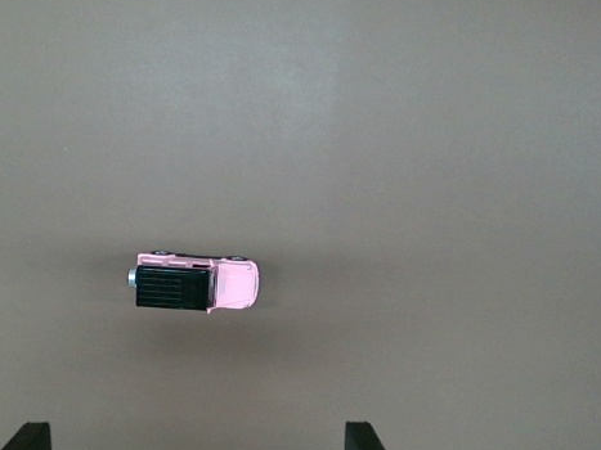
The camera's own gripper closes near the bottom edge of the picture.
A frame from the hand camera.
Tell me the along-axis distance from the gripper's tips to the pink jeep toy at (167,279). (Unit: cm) approx. 32.0 cm
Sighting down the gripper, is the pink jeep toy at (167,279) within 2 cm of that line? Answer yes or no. no
